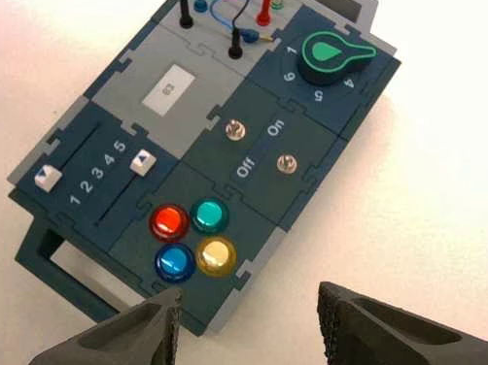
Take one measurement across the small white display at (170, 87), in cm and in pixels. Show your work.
Physical size: about 4.7 cm
Endpoints: (152, 109), (185, 70)
Apparent size = sqrt((185 - 152)^2 + (109 - 70)^2) = 51 px
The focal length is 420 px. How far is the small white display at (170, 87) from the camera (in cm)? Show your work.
Distance from the camera = focal length * physical size / apparent size = 420 * 4.7 / 51 = 38.7 cm
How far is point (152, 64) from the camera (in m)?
0.372
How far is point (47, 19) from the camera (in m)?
0.481
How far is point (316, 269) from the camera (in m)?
0.416
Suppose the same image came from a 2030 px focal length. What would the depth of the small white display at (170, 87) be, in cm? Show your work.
Distance from the camera = focal length * physical size / apparent size = 2030 * 4.7 / 51 = 187.1 cm
